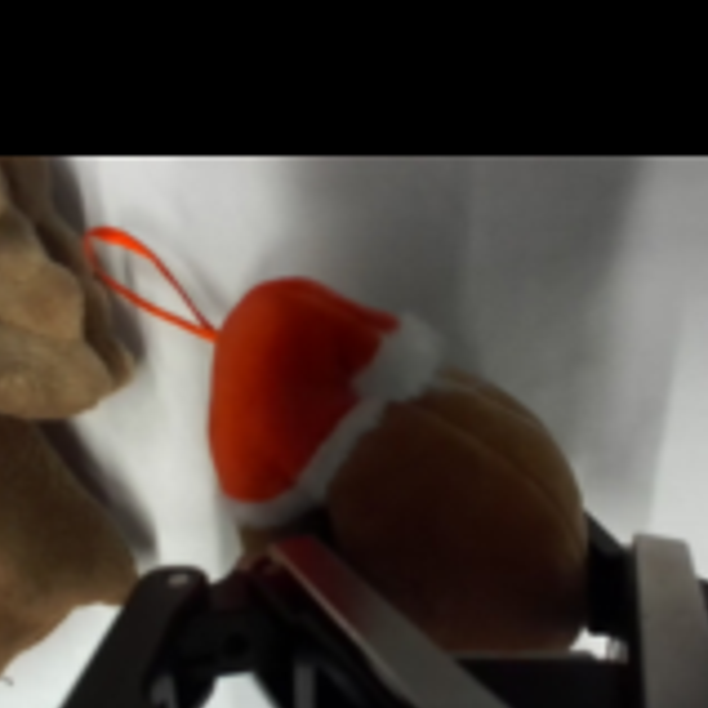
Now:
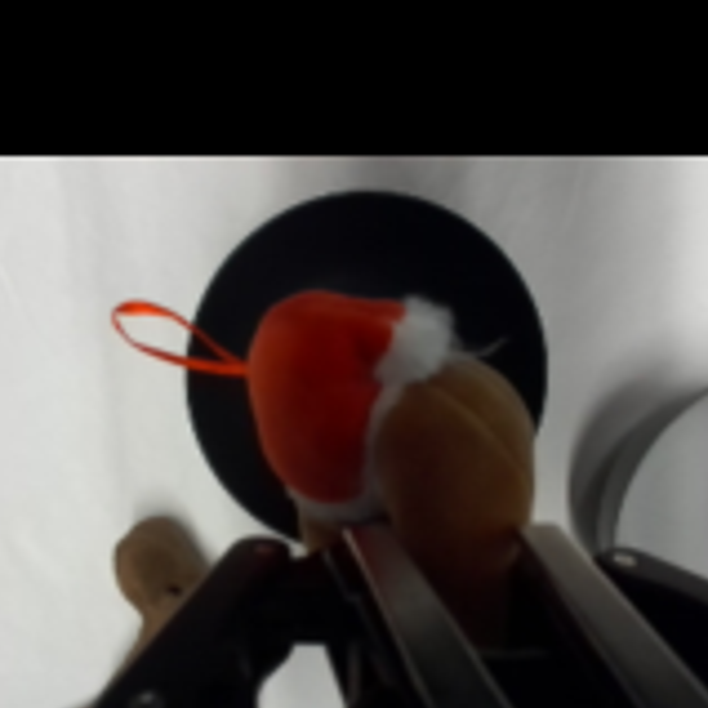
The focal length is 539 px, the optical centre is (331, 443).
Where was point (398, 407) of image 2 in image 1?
moved
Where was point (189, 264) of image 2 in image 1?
out of view
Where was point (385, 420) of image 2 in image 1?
moved
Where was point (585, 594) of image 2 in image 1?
on the gripper
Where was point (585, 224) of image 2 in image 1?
out of view
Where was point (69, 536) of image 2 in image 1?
out of view
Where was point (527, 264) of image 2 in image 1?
out of view
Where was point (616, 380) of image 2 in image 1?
out of view
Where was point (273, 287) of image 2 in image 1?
out of view
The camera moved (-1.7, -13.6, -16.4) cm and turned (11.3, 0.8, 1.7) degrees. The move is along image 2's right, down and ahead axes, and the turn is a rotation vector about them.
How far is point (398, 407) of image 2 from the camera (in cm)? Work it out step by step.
Match in image 1: it moved, so can't triangulate
Depth by eye ≈ 12.2 cm
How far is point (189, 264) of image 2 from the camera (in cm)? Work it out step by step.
Match in image 1: out of view, so can't triangulate
Depth by eye ≈ 31.9 cm
